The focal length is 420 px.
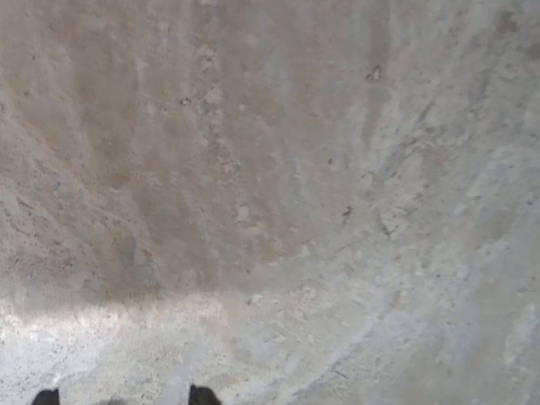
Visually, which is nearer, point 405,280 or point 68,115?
point 68,115

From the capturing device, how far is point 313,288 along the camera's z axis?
14.9cm

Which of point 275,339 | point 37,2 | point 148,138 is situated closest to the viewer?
point 37,2

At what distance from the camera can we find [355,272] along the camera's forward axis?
15.4cm

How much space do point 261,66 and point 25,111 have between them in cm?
6.7

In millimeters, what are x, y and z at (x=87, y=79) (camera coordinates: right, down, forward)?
(-48, -31, 103)

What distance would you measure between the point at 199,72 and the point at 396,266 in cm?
8.9

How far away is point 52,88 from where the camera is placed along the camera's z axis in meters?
0.10

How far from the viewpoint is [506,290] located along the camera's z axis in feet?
0.59

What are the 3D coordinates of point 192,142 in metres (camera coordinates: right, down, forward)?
(-0.022, -0.016, 0.120)

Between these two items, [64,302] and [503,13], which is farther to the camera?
[503,13]

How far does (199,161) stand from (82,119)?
36 mm

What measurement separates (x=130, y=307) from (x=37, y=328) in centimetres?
2.9

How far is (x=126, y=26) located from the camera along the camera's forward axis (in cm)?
10.4

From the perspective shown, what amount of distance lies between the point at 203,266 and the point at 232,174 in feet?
0.09

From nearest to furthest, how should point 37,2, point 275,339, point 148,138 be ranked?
point 37,2
point 148,138
point 275,339

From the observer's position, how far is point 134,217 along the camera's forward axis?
118 mm

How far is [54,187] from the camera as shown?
4.18 inches

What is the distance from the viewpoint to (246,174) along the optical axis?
130 millimetres

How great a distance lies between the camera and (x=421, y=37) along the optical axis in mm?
142

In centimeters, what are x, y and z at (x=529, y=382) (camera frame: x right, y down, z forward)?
(8.6, 5.9, 19.6)

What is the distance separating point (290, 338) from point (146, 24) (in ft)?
0.34

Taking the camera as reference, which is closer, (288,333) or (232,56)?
(232,56)
